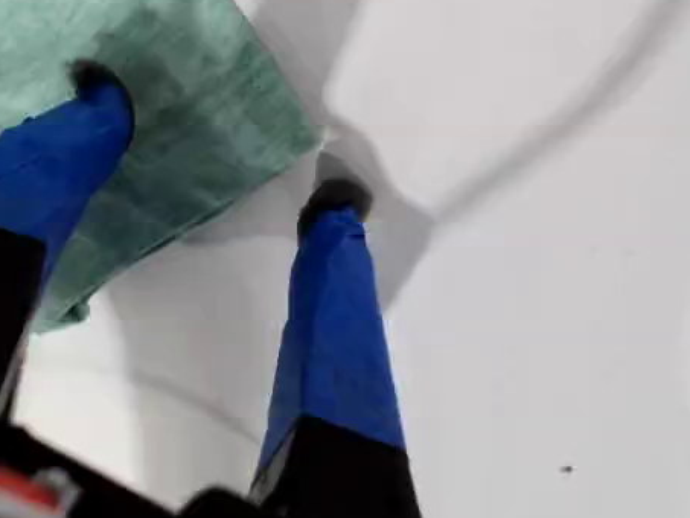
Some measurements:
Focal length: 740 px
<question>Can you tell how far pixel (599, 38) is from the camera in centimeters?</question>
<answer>16.8 centimeters</answer>
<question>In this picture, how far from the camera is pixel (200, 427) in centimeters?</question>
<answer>24.0 centimeters</answer>
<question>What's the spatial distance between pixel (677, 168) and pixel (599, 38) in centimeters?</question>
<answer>3.5 centimeters</answer>
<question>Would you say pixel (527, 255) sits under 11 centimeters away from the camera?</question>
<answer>No</answer>
